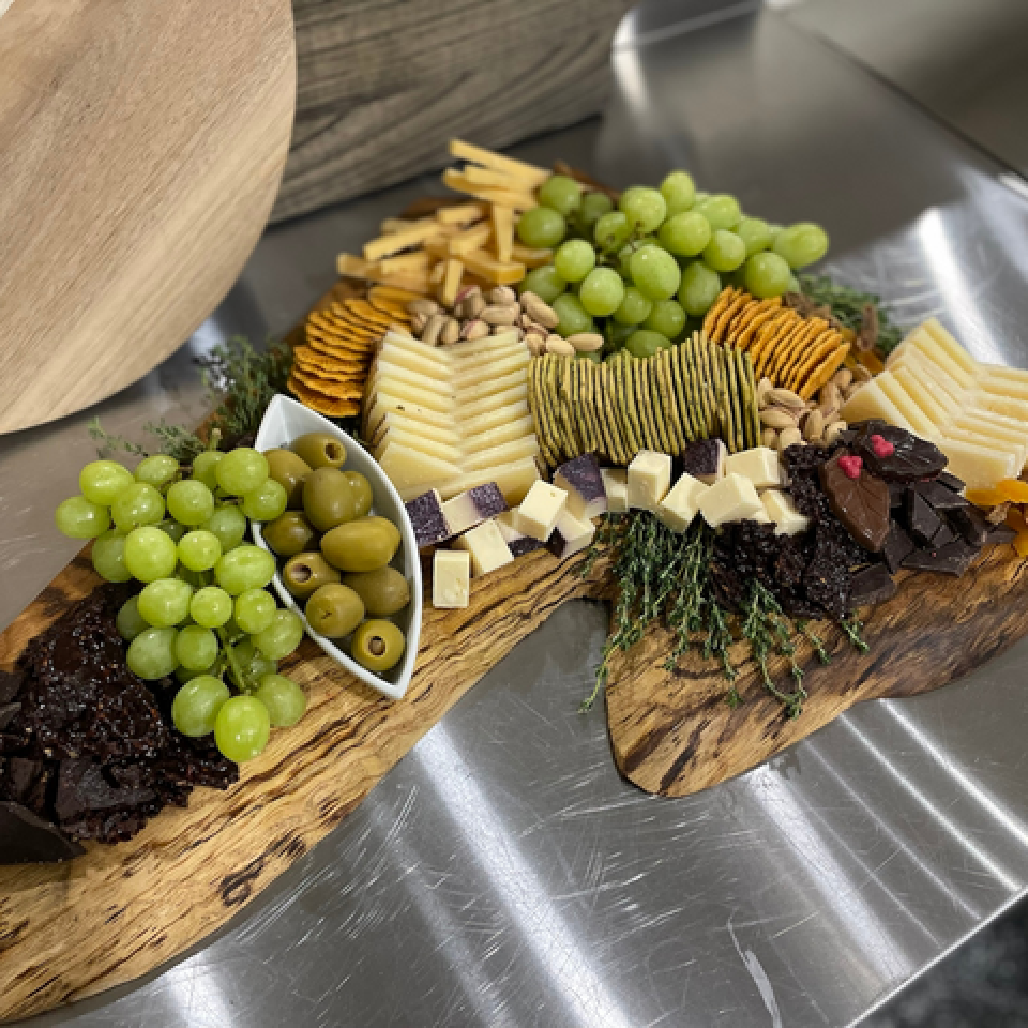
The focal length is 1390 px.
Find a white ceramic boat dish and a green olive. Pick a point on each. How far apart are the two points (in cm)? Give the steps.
White ceramic boat dish: at (384, 504), depth ≈ 71.2 cm
Green olive: at (363, 545), depth ≈ 67.1 cm
Gap across the image ≈ 2.1 cm
Depth gap = 71.2 - 67.1 = 4.1 cm
Straight-line distance = sqrt(gap across the image^2 + depth gap^2) = sqrt(2.1^2 + 4.1^2) = 4.6 cm
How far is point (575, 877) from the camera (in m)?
0.673
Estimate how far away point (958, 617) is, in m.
0.732
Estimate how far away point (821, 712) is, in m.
0.711
